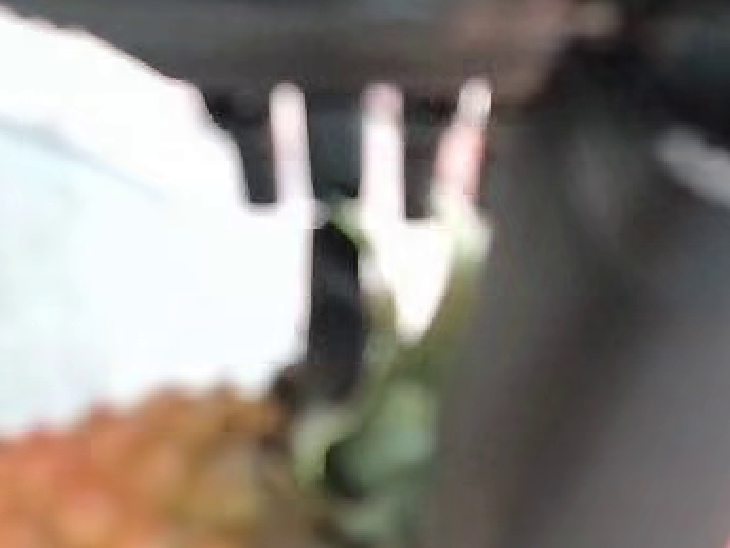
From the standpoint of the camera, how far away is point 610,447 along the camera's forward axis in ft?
0.218

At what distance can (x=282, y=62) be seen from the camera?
7.4cm

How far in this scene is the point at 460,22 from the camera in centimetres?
6.1

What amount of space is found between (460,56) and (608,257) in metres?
0.026

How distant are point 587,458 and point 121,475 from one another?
0.091 metres

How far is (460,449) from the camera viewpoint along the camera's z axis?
0.272 ft

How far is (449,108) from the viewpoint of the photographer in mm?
109

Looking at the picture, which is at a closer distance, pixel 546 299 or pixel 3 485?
pixel 546 299

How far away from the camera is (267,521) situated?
12.0cm

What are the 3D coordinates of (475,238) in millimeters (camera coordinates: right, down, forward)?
(19, -6, 108)

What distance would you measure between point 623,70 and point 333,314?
75mm

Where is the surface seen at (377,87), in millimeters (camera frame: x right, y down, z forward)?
(2, -22, 78)

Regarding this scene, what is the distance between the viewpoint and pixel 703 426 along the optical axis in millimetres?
63

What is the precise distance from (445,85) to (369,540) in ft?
0.265

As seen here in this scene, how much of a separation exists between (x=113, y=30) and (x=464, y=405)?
5.9 cm

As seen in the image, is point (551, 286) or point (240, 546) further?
point (240, 546)

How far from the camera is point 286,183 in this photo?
0.427 ft

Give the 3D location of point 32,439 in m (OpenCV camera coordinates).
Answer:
(-0.067, 0.034, 0.132)

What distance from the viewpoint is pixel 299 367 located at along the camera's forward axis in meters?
0.120

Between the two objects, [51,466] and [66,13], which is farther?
[51,466]
